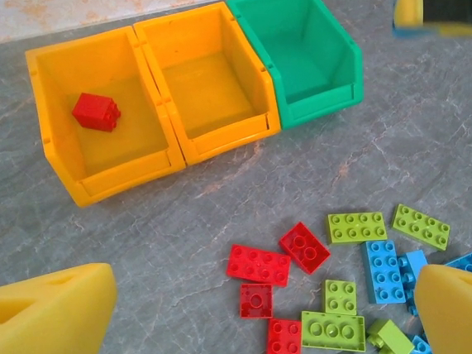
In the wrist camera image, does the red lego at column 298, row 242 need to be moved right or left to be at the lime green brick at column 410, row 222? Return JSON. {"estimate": "right"}
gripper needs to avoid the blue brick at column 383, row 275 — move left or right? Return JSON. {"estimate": "left"}
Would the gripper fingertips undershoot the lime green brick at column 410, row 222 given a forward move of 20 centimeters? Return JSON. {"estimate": true}
